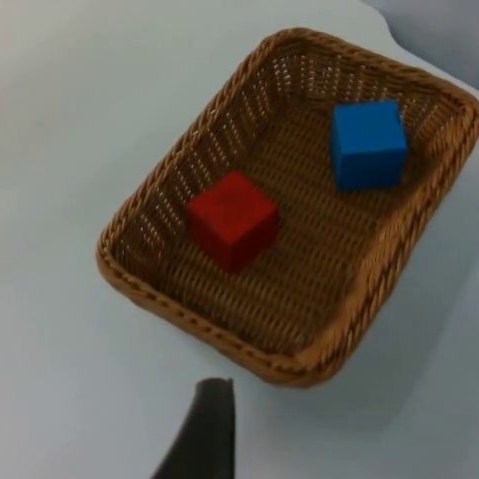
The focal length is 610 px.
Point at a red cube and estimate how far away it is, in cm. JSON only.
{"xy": [235, 219], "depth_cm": 44.3}
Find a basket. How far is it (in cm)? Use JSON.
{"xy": [289, 318], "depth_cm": 45.6}
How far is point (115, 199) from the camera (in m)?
0.536
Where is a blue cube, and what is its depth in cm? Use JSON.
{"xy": [369, 150], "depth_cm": 46.5}
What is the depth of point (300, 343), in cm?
44.5
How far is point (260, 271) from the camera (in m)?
0.478
